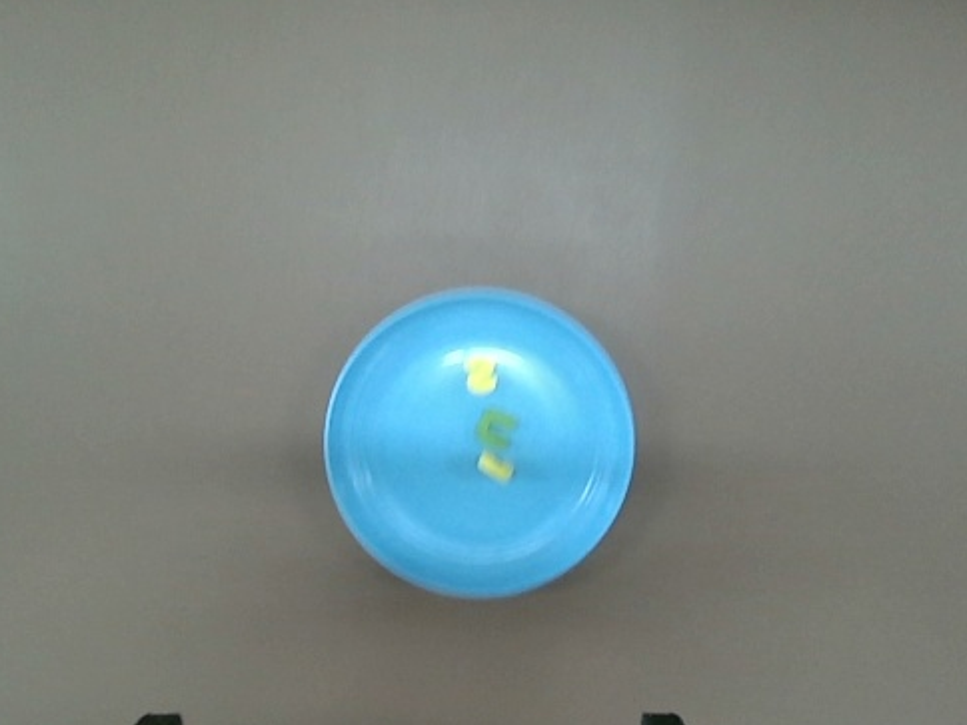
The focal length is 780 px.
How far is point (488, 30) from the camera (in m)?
0.476
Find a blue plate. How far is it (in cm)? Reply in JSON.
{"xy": [482, 424], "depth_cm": 50.5}
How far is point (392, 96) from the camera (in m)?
0.486
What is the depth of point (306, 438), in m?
0.523
